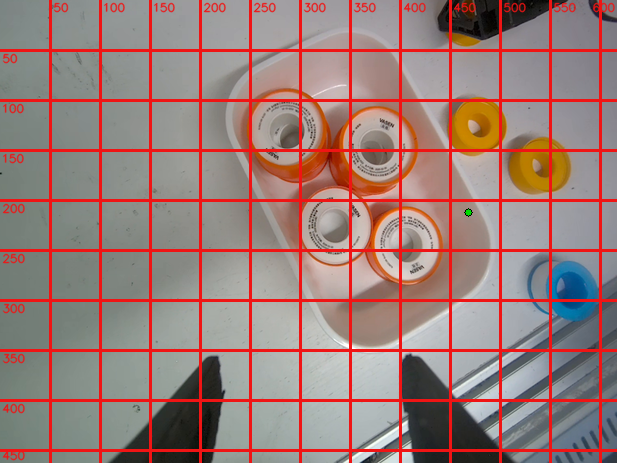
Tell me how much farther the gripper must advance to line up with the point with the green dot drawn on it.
I'd say 154 mm.

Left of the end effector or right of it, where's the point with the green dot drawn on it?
Pretty sure it's right.

